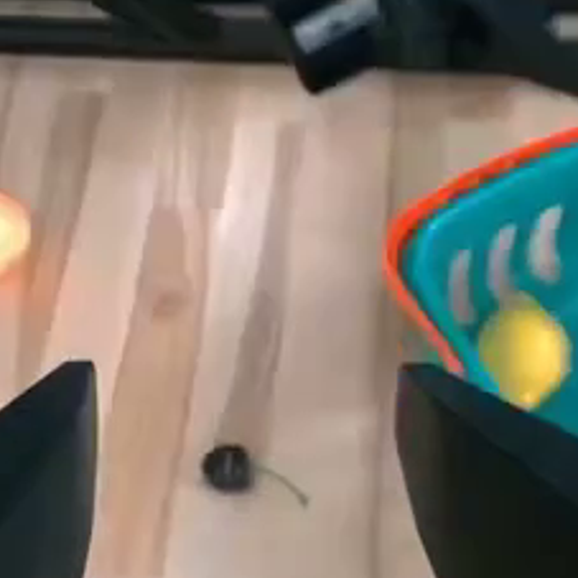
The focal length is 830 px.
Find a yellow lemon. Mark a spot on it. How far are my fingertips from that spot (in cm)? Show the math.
Where the fingertips would meet: pixel (274, 397), depth: about 10.9 cm
Yellow lemon: pixel (525, 347), depth: about 40.0 cm
Ahead = object depth - fingertip depth = 40.0 - 10.9 = 29.1 cm
Right of the fingertips: about 15.0 cm
Down from the fingertips: about 2.6 cm
Straight-line distance = sqrt(ahead^2 + right^2 + down^2) = sqrt(29.1^2 + 15.0^2 + 2.6^2) = 32.8 cm
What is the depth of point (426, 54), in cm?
30.4
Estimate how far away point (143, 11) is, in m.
0.53
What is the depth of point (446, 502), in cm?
9.1
